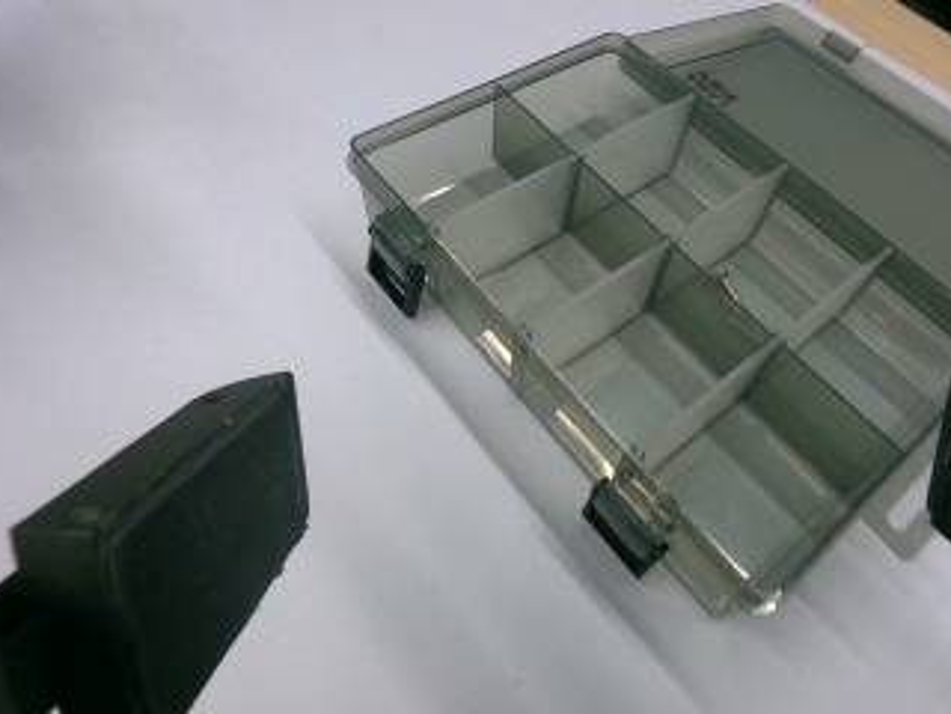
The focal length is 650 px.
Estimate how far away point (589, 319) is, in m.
0.21
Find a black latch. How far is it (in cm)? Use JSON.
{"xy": [628, 536], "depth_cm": 17.8}
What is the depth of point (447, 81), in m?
0.31
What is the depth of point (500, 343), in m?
0.21
